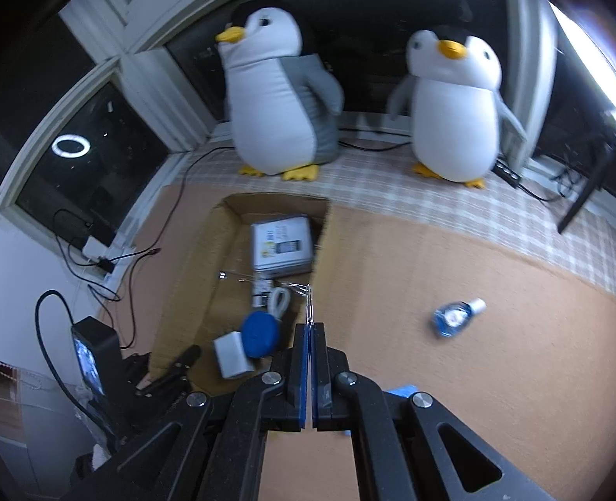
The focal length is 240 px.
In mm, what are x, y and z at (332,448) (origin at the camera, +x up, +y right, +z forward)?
(-200, 25, 182)

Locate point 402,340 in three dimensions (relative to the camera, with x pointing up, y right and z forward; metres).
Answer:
(-0.089, 0.096, 0.218)

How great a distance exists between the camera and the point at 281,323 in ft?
0.849

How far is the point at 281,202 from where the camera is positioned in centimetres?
28.5

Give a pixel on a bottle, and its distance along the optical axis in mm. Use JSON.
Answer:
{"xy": [454, 315], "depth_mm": 196}

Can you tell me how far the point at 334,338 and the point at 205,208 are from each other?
1.080 ft

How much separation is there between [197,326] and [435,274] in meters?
0.305

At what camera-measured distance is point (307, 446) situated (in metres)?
0.190

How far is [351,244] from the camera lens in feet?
0.945

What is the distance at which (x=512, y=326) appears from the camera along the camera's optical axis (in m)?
0.179

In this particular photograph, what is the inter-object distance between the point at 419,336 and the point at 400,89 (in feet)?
0.971

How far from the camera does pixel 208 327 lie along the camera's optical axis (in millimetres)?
289

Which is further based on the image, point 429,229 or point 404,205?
point 404,205

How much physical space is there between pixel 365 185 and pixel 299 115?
0.136m

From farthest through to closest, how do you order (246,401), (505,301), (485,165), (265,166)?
1. (265,166)
2. (485,165)
3. (505,301)
4. (246,401)

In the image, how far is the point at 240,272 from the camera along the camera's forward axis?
311 mm

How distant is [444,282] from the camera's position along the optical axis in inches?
9.08

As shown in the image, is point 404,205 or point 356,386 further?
point 404,205
